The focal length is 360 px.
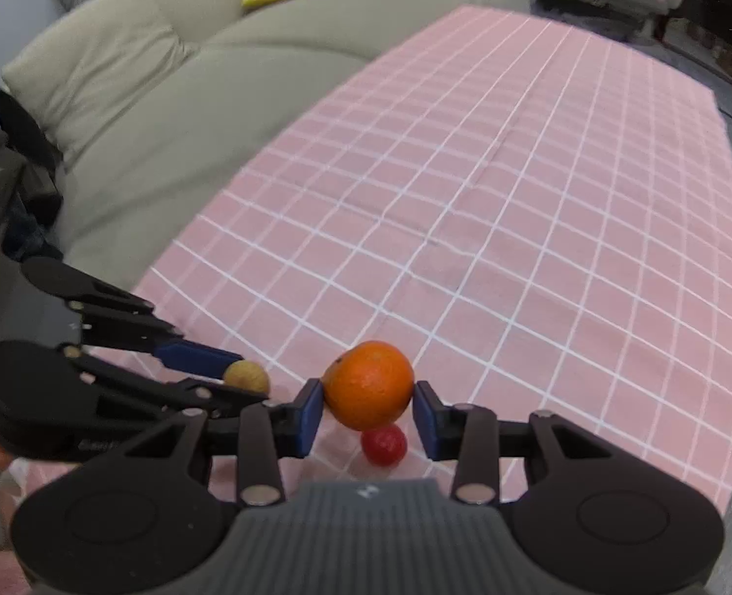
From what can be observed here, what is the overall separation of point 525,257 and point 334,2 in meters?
0.870

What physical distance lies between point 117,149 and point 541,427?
73.4cm

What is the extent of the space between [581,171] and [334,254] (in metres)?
0.277

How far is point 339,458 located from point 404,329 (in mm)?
105

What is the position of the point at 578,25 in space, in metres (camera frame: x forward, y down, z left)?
(1.302, -1.470, -1.136)

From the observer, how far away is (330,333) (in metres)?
0.280

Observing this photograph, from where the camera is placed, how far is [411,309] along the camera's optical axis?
0.279m

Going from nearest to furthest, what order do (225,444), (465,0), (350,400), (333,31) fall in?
1. (225,444)
2. (350,400)
3. (333,31)
4. (465,0)

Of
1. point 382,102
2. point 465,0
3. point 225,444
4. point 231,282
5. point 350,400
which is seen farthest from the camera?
point 465,0

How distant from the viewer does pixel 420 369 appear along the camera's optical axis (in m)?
0.255

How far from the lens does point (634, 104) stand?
384mm

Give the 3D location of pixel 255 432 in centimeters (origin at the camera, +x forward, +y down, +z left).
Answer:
(8.4, 3.3, 2.7)

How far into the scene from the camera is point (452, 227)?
0.311 meters

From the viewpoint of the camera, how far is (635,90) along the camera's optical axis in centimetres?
40.4

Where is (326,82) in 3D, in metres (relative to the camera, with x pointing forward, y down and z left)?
(0.515, -0.346, 0.064)

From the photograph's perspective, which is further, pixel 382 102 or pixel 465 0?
pixel 465 0

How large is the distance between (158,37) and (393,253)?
878 millimetres

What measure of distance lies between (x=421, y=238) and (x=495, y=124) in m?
0.198

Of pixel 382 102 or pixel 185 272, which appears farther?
pixel 382 102

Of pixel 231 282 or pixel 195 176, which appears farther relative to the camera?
pixel 195 176

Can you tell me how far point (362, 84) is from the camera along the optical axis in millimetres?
469

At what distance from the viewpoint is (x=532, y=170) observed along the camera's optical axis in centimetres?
33.4

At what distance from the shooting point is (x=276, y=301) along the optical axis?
0.302 metres
